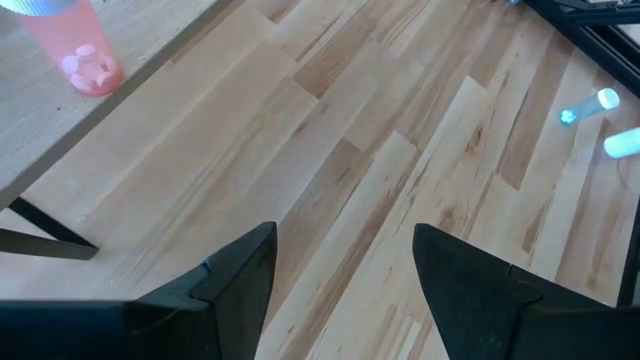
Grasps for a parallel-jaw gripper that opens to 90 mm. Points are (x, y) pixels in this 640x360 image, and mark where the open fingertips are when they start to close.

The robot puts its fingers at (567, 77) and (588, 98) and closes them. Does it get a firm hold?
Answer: No

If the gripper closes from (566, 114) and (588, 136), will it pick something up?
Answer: No

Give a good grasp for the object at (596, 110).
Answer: [[577, 93], [594, 123]]

